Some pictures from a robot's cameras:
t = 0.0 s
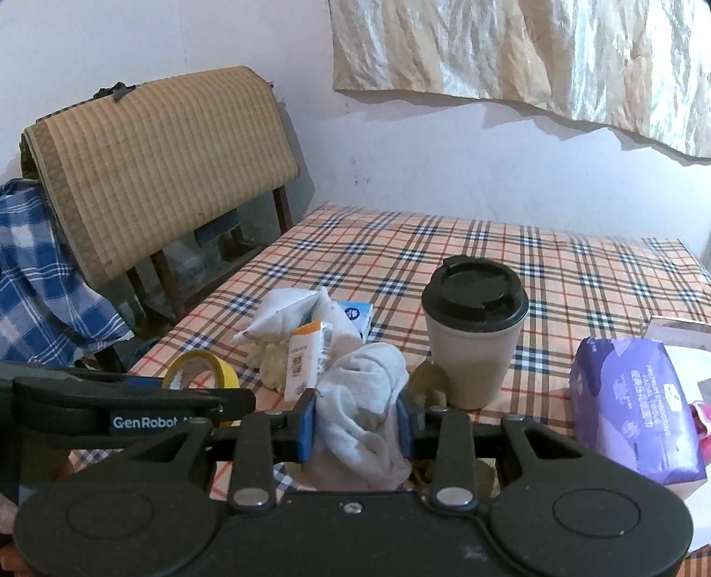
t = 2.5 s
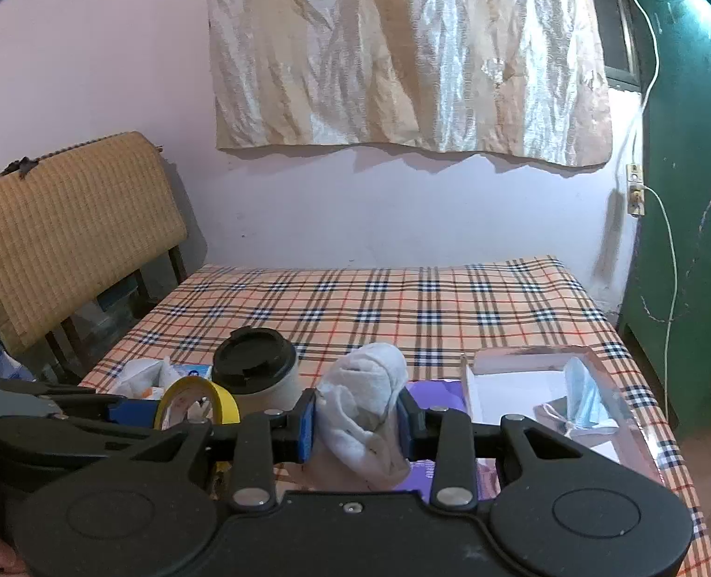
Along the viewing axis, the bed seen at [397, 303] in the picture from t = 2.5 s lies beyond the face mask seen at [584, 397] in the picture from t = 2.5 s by 29.9 centimetres.
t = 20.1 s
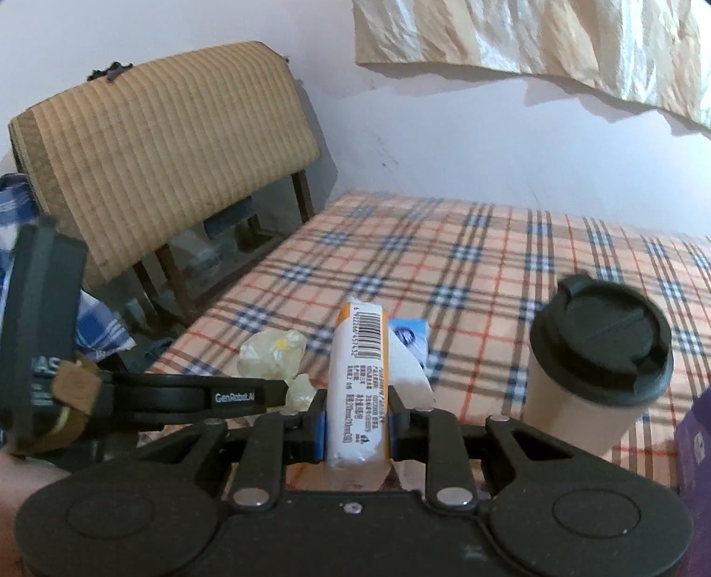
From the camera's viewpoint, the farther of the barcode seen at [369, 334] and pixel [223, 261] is pixel [223, 261].
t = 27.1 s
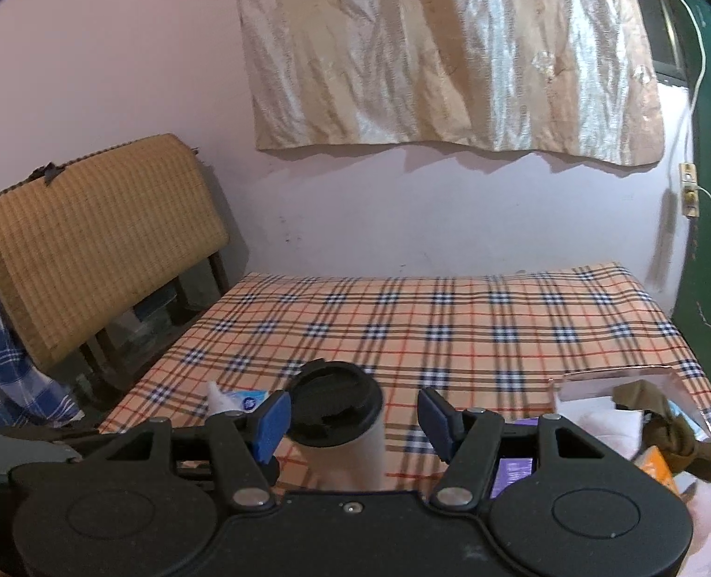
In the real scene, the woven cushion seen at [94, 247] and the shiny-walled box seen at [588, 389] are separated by 106.0 centimetres, point to point.
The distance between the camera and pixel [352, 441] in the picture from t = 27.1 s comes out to 23.6 centimetres.
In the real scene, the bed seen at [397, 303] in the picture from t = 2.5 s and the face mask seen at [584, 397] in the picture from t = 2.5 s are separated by 35.4 centimetres, point to point.
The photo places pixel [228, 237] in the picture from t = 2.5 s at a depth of 128.4 centimetres.
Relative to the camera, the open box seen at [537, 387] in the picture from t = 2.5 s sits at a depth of 37.8 centimetres.
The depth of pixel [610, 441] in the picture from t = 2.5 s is 28.6 centimetres.
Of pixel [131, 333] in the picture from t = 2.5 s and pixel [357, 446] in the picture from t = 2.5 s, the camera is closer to pixel [357, 446] in the picture from t = 2.5 s.
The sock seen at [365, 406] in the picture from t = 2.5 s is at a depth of 12.0 centimetres.
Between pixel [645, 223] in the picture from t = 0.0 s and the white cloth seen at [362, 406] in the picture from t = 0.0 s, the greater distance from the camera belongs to pixel [645, 223] in the picture from t = 0.0 s.
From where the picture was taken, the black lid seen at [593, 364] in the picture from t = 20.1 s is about 12.6 centimetres away.
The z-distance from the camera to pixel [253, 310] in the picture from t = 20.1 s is 39.9 centimetres.
